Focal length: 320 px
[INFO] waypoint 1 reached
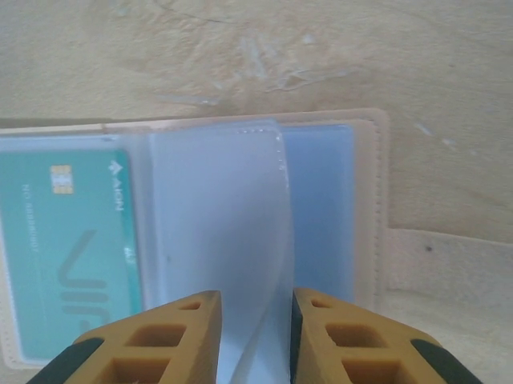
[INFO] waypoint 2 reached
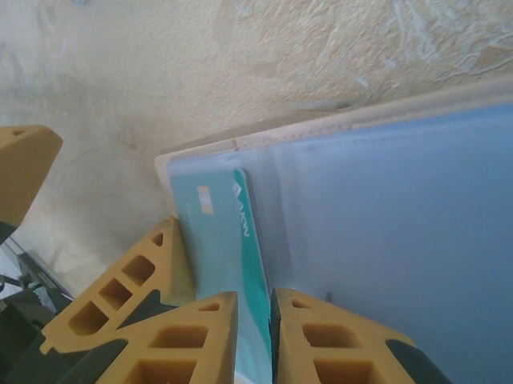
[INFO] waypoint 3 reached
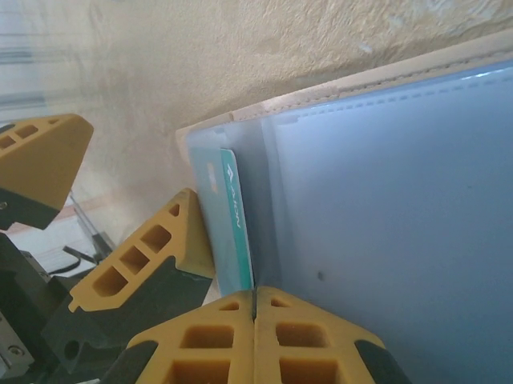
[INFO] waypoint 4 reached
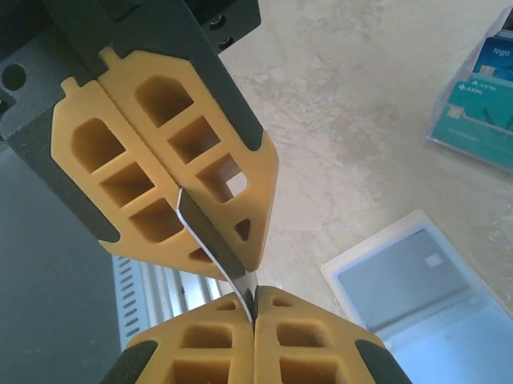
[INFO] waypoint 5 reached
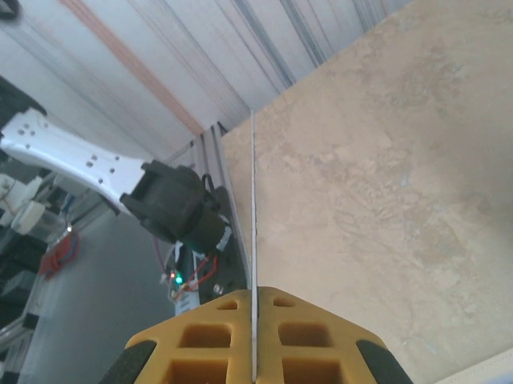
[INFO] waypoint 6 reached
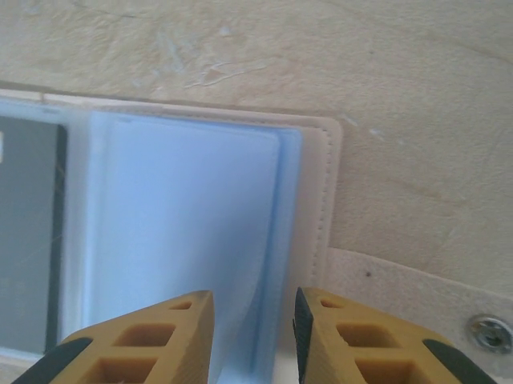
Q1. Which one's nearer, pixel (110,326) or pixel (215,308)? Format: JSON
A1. {"result": "pixel (110,326)"}

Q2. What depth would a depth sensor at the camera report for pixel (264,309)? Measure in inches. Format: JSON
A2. {"result_in": 4.1}

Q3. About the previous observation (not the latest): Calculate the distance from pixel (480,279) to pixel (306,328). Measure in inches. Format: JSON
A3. {"result_in": 10.3}

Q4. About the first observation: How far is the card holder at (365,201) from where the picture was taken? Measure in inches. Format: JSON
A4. {"result_in": 4.2}

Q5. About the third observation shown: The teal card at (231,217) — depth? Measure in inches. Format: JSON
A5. {"result_in": 4.2}

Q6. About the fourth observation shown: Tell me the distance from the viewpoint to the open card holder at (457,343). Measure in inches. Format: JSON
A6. {"result_in": 9.0}

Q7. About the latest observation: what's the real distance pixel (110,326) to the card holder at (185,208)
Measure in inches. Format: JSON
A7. {"result_in": 1.7}

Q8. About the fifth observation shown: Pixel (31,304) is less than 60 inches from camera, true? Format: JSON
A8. {"result": true}

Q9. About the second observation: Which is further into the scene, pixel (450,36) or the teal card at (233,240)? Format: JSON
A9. {"result": "teal card at (233,240)"}

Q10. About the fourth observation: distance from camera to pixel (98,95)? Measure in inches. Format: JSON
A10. {"result_in": 2.8}

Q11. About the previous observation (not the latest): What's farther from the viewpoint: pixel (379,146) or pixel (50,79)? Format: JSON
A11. {"result": "pixel (50,79)"}

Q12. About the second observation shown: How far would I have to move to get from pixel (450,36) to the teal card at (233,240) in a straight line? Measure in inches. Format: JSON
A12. {"result_in": 3.4}

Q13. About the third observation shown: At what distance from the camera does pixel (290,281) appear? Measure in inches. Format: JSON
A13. {"result_in": 4.1}

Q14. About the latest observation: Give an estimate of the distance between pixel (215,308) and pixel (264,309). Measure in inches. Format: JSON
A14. {"result_in": 0.7}

